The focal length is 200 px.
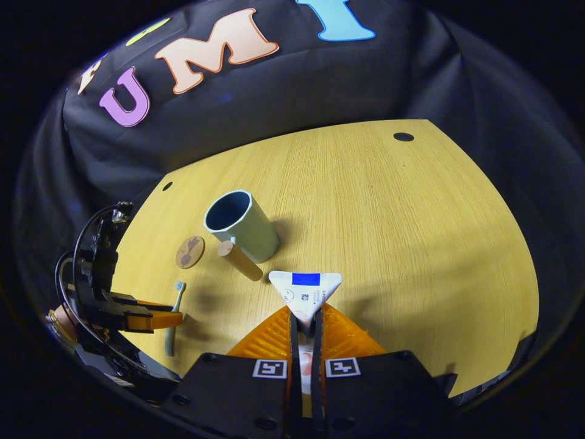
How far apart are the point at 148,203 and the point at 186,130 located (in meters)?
0.357

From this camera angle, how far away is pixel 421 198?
28.1 cm

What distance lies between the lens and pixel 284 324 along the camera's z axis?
10.7cm

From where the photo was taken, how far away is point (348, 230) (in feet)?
0.955

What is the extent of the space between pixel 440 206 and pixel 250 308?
35.5 centimetres

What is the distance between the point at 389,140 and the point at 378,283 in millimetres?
402

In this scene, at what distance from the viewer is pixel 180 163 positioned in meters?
0.703

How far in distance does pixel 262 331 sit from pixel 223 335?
206 millimetres

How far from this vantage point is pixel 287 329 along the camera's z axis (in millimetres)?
100

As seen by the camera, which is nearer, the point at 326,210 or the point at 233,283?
the point at 233,283

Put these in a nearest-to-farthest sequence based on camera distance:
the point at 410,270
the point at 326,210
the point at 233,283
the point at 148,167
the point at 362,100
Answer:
the point at 410,270
the point at 233,283
the point at 326,210
the point at 362,100
the point at 148,167

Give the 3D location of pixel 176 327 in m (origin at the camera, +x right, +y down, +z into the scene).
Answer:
(-0.221, 0.223, 0.262)

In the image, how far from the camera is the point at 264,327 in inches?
4.06

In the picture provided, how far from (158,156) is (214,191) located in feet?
1.485

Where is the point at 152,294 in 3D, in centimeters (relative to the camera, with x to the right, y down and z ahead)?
(-32.6, 18.9, 32.9)

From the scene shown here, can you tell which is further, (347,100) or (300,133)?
(300,133)

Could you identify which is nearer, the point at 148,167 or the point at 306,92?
the point at 306,92

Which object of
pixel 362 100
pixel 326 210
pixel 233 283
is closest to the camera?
pixel 233 283

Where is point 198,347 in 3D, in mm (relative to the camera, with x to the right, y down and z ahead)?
(-159, 235, 227)

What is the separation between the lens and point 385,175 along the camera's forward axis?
34.3 cm

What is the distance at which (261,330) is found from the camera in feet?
0.325

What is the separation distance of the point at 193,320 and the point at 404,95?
84.8cm

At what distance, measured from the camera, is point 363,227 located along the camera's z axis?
11.28 inches
